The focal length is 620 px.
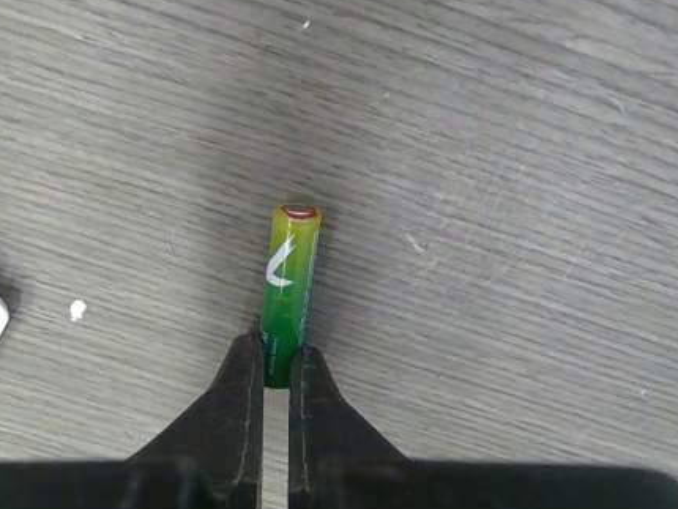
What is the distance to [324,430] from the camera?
88mm

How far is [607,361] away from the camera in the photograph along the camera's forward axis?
0.154 metres

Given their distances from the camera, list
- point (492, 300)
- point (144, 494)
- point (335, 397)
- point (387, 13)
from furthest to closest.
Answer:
1. point (492, 300)
2. point (387, 13)
3. point (335, 397)
4. point (144, 494)

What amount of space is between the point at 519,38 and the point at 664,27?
0.092 feet

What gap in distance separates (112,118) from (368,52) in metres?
0.055

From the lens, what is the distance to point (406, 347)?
0.493 ft

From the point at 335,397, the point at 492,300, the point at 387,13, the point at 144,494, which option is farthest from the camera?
the point at 492,300

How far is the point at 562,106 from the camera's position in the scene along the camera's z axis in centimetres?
13.1

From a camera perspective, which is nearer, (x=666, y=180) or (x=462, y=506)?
(x=462, y=506)

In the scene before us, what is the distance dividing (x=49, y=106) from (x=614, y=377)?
14.5 centimetres

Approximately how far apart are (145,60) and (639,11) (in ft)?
0.320

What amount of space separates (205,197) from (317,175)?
2.5cm

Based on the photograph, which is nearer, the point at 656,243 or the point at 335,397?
the point at 335,397

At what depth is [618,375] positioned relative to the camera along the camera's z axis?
0.509 ft

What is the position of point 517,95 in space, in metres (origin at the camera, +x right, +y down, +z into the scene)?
(0.036, -0.032, 0.130)

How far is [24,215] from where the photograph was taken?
135 mm

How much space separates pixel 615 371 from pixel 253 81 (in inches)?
4.34

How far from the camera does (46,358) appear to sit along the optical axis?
14.8 centimetres

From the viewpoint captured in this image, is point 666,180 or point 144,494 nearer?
point 144,494

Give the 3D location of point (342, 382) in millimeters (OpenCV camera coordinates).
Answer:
(1, 32, 153)

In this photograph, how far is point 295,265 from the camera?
5.15 inches

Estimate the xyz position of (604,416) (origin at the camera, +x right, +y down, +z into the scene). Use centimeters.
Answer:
(6.7, 4.1, 16.0)

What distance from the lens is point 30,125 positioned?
128 mm
